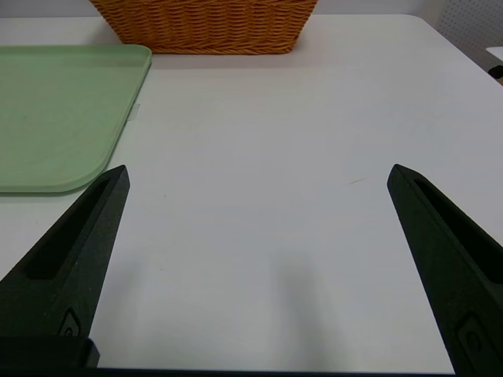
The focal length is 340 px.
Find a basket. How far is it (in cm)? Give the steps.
Location: (177, 26)
Opposite edges: (111, 27), (302, 27)
Span in pixels = 302 − 111 = 191 px
Physical span ≈ 23.5 cm
Depth = focal length × physical span / span in pixels = 340 × 23.5 / 191 = 41.8 cm
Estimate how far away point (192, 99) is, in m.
0.355
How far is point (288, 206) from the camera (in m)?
0.243
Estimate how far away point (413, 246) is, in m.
0.108
